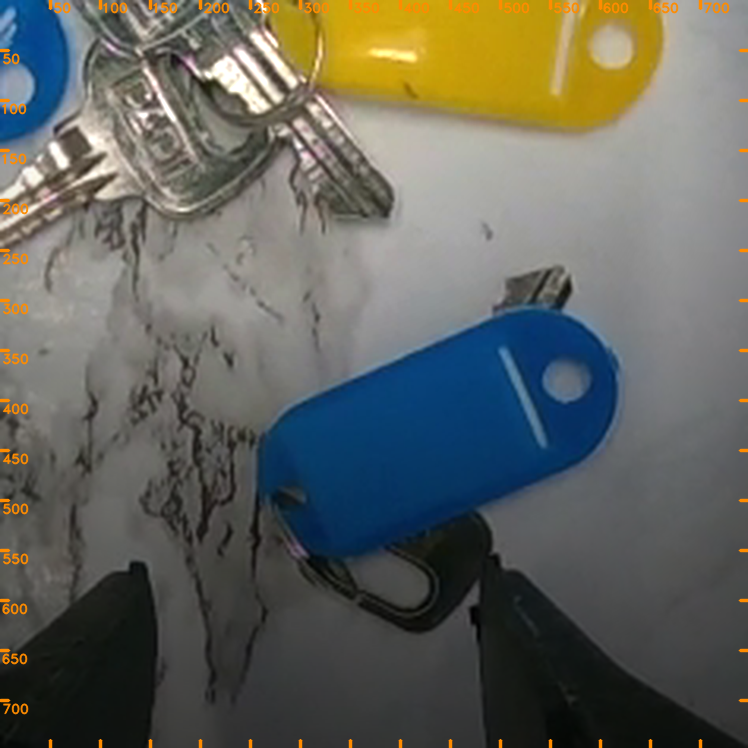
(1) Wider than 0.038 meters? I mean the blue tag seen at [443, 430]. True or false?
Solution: false
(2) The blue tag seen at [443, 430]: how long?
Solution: 0.049 meters
